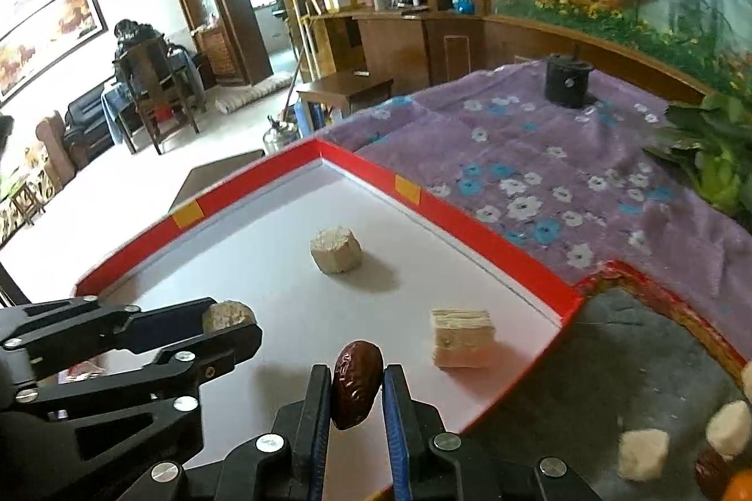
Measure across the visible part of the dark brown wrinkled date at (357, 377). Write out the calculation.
True size ≈ 3.1 cm
Endpoints: (355, 426), (359, 339)
Size in pixels = √((359 - 355)² + (426 - 339)²) = 87 px
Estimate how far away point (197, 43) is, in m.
3.262
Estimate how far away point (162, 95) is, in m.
2.197
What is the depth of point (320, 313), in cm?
19.3
